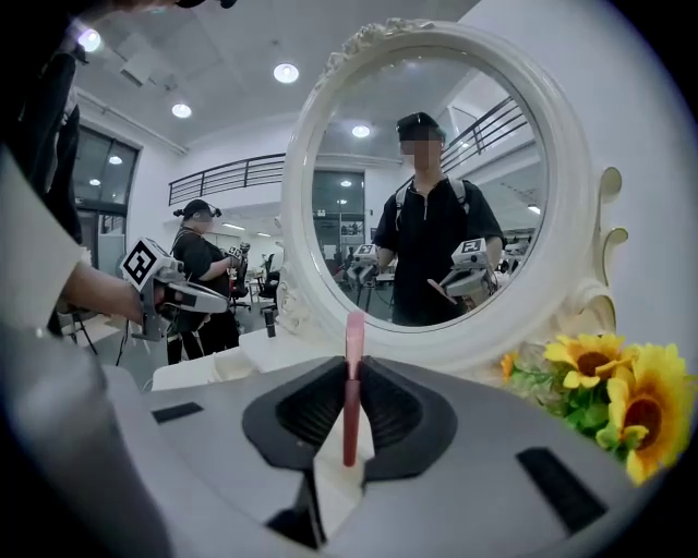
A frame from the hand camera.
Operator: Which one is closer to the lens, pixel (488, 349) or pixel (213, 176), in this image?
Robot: It looks like pixel (488, 349) is nearer.
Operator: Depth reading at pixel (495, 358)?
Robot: Approximately 0.14 meters.
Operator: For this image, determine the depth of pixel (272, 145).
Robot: Its depth is about 3.12 meters.
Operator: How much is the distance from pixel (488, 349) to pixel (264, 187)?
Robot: approx 4.49 meters
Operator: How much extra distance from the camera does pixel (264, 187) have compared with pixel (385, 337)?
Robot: Estimated 3.10 meters.
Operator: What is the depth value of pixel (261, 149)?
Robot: It's about 3.10 meters away.
